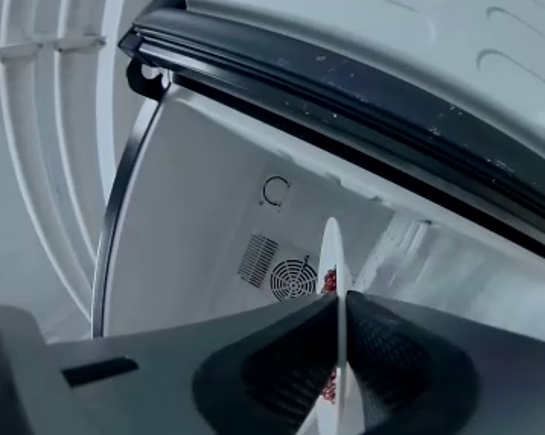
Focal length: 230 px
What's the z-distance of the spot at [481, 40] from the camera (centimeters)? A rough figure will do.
8

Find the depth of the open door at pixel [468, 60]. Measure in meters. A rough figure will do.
0.08

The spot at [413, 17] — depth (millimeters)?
91

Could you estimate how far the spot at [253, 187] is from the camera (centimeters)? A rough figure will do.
38

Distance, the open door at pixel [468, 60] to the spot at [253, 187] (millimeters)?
334

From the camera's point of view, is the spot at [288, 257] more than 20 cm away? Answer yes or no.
yes

